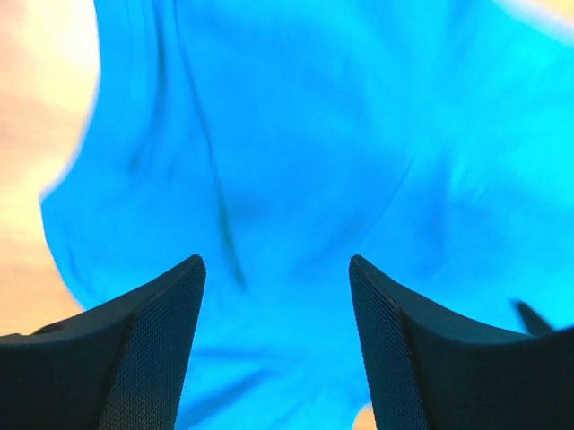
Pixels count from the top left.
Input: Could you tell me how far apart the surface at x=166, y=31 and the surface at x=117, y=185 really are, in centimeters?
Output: Straight line: 8.6 cm.
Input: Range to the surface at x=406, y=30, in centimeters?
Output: Roughly 20.3 cm from the viewpoint.
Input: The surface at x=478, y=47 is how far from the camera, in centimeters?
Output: Its depth is about 21.8 cm.
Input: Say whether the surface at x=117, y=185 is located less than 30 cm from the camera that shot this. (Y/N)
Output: Y.
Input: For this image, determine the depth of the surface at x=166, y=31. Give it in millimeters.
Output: Depth: 172 mm.
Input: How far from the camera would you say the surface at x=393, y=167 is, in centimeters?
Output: Approximately 23.7 cm.
